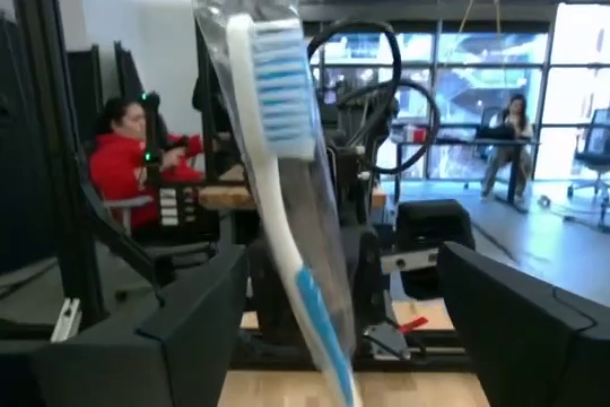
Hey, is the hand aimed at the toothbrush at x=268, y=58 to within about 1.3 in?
No

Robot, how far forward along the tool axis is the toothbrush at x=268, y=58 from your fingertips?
1.8 cm

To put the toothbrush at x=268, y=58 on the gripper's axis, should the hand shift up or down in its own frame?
Up

